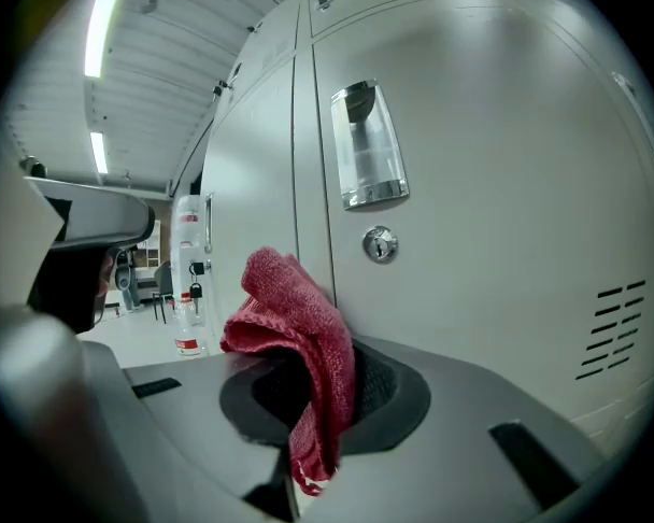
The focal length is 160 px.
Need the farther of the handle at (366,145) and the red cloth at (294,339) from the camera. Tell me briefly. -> the handle
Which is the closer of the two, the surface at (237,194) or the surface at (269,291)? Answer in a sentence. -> The nearer one is the surface at (269,291).
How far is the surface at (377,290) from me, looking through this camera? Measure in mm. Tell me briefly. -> Around 98mm.
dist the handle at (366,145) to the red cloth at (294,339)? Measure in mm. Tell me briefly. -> Around 122mm.
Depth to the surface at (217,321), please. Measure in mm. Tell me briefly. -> 254mm from the camera.
